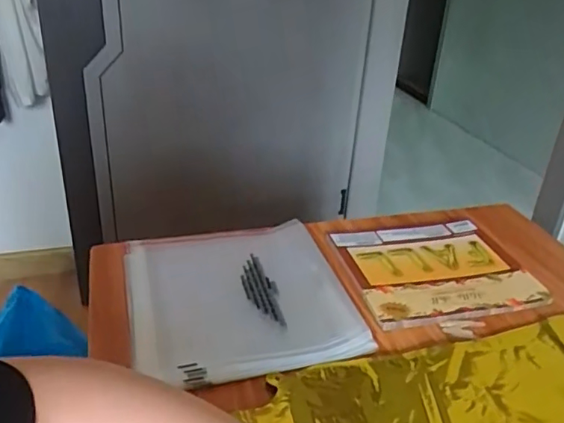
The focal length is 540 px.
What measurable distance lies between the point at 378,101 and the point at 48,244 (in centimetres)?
115.4

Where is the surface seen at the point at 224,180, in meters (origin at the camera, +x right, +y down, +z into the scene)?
(-0.198, -0.107, 1.868)

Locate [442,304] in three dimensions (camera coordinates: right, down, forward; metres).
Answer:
(0.161, 0.093, 0.532)

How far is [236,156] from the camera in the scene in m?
1.780

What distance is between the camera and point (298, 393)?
0.419m

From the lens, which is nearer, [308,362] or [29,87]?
[308,362]

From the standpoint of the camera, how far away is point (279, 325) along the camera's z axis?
49.4 centimetres

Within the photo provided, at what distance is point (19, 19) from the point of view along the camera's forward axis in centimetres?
132.7

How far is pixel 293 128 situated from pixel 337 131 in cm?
15.3

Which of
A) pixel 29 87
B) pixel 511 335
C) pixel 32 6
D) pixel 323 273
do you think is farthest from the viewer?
pixel 29 87

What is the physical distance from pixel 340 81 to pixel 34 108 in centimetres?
84.8

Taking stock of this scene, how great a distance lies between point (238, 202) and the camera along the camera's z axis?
6.359ft

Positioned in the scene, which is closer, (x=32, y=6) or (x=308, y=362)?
(x=308, y=362)

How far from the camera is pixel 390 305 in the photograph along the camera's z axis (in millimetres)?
516

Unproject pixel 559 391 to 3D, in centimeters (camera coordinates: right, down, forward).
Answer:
(23.1, 15.0, 44.0)

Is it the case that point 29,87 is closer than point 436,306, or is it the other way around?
point 436,306

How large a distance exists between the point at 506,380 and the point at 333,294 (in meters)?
0.168

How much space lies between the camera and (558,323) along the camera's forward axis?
51.3 centimetres

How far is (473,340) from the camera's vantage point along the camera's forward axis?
0.493m

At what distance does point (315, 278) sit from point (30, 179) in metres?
1.335

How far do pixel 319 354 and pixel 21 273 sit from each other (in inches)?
62.15

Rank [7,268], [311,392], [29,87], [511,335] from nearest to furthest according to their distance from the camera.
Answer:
[311,392], [511,335], [29,87], [7,268]

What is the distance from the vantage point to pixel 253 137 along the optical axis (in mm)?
1717
